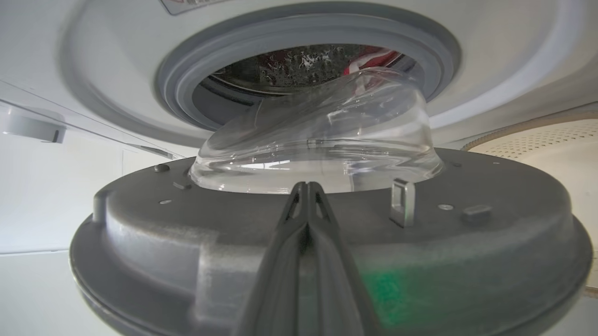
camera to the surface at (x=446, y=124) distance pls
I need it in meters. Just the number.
0.326

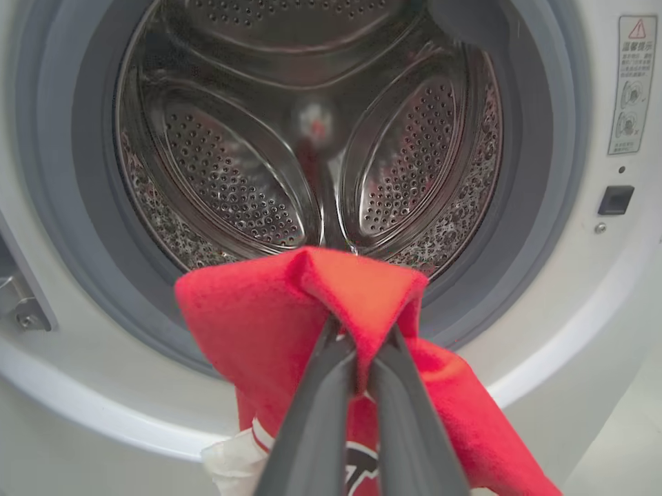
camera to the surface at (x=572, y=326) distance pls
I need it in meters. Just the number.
0.255

